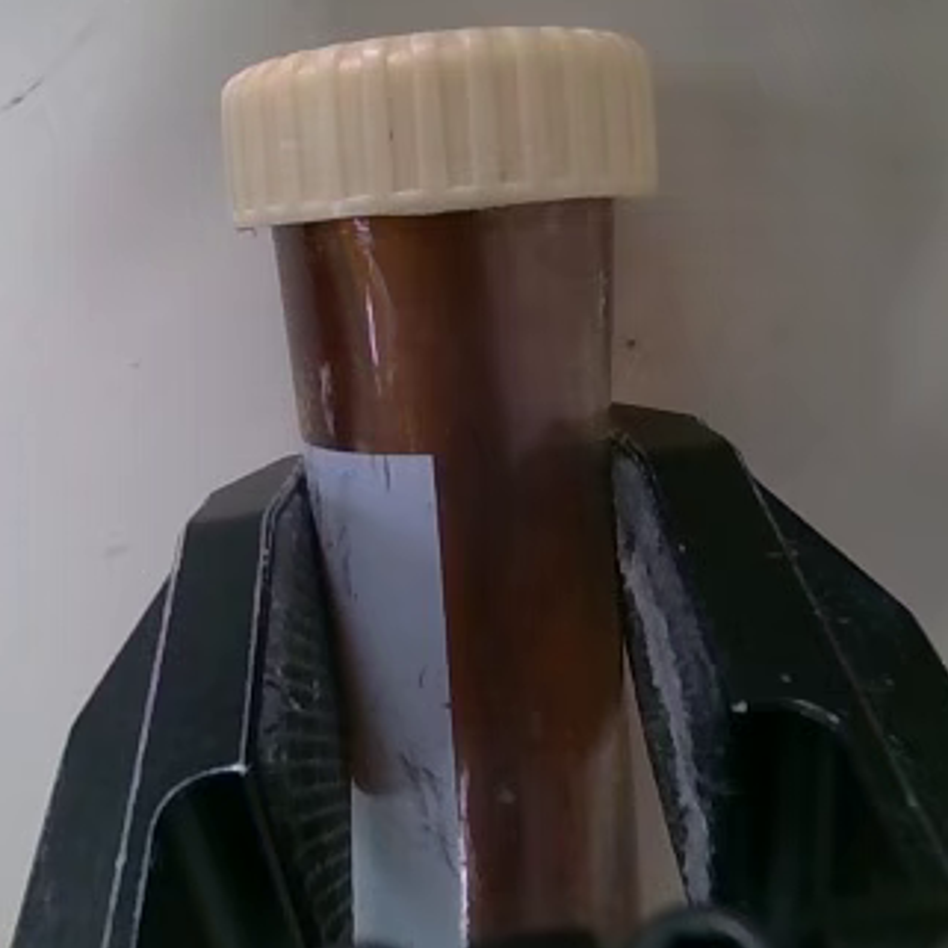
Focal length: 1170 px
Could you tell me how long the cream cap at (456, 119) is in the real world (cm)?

3.2 centimetres

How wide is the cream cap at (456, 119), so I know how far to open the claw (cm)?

1.2 centimetres

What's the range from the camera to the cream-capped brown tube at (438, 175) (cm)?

7.8 centimetres

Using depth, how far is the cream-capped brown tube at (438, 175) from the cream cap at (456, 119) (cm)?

0.4 centimetres

